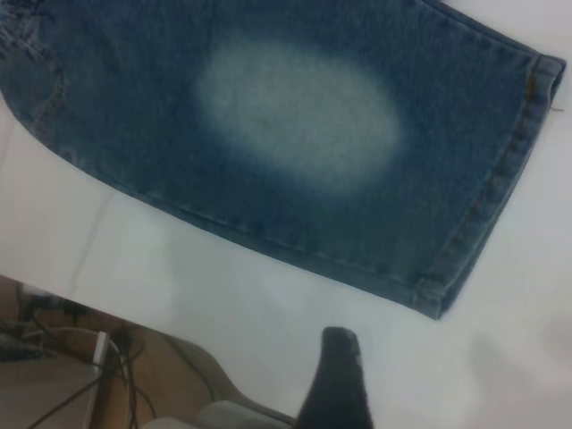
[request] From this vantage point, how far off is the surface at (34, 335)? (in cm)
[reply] I'd estimate 145.8 centimeters.
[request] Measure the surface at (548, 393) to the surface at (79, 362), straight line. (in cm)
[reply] Roughly 113.4 centimeters.
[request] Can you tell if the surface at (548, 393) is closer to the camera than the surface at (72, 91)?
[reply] yes
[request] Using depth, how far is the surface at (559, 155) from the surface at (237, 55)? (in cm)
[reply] 25.6 centimeters or so.
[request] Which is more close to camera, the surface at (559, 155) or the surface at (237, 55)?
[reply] The surface at (559, 155), it seems.
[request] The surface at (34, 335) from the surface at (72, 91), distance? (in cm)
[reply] Approximately 115.0 centimeters.
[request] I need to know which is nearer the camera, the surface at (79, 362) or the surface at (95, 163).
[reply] The surface at (95, 163) is closest.
